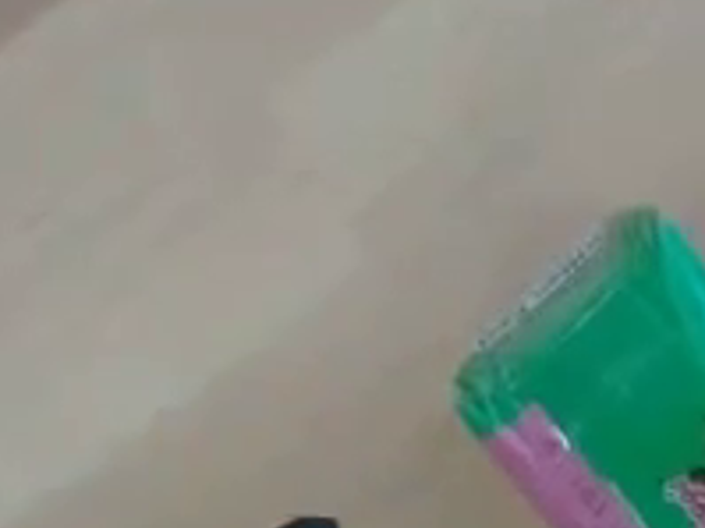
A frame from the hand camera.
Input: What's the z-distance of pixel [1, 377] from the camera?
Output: ~30 cm
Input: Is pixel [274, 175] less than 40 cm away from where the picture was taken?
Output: Yep
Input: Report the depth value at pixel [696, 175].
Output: ~26 cm
